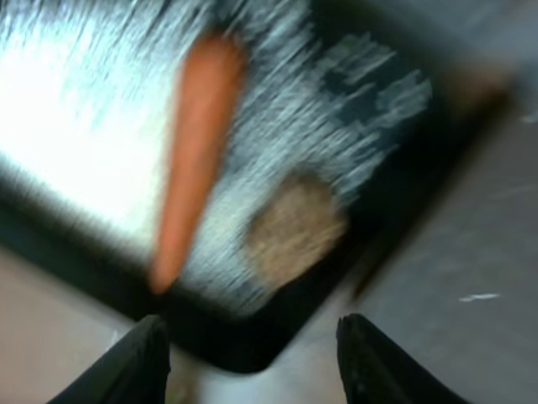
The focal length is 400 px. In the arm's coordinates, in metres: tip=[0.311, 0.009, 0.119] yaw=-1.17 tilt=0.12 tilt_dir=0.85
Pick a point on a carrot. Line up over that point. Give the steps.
Carrot: at (210, 82)
Where the gripper would land: (265, 175)
Offset right in the picture ≈ -0.024 m
Offset up in the picture ≈ 0.050 m
Picture right, in the arm's axes = (cos(yaw), sin(yaw)) = (cos(-1.17), sin(-1.17)) = (0.390, -0.921)
Picture up, in the arm's axes = (-sin(yaw), cos(yaw)) = (0.921, 0.390)
Move = offset right · picture right + offset up · picture up = -0.024 · (0.390, -0.921) + 0.050 · (0.921, 0.390) = (0.037, 0.042) m
Target = tip + move = (0.311, 0.009) + (0.037, 0.042) = (0.348, 0.051) m
Distance to move = √(0.037² + 0.042²) = 0.056 m
Lined up to begin with (within 0.02 m)? 0.056 ≥ 0.02, so no
